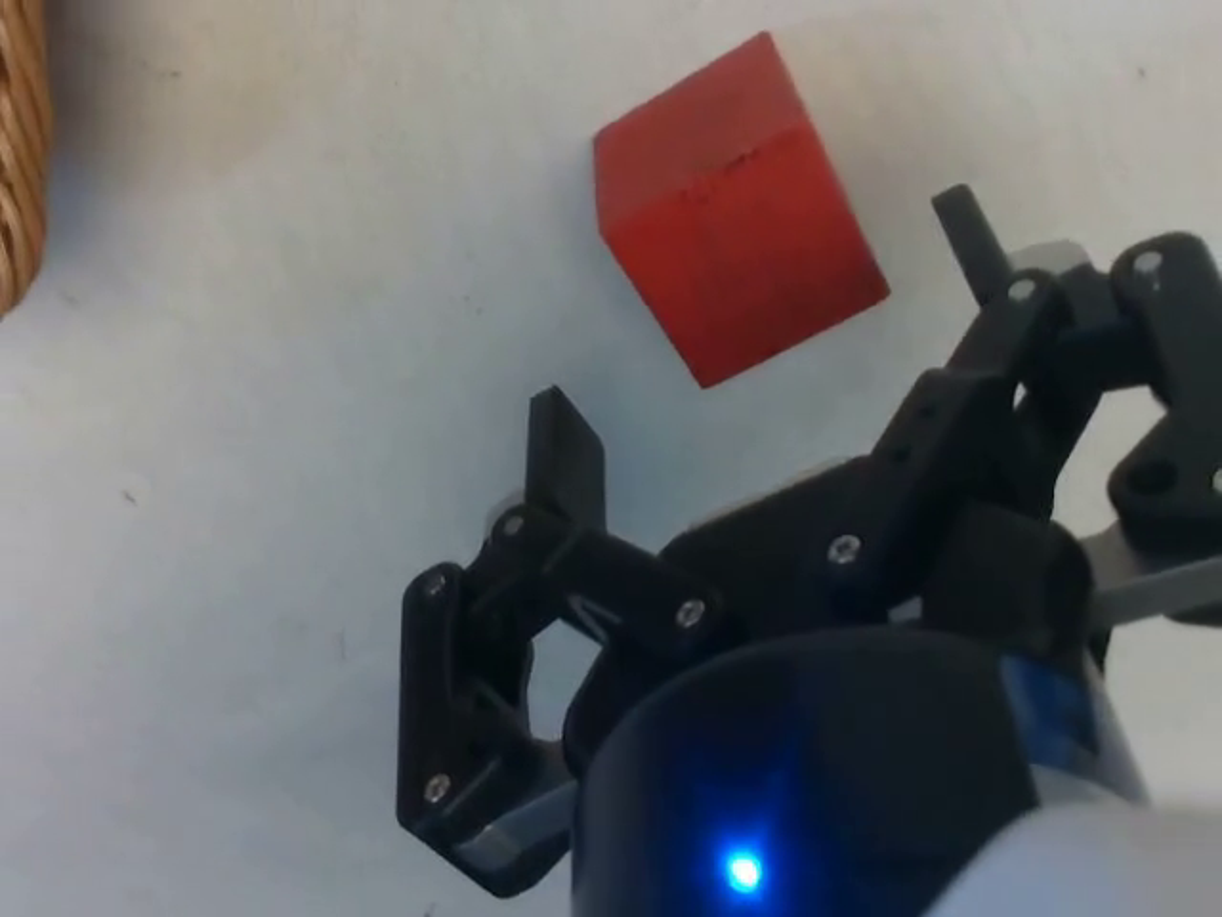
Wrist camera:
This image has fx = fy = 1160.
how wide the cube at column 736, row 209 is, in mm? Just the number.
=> 47
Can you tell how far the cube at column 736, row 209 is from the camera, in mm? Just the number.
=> 243
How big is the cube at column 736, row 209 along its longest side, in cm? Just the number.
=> 7
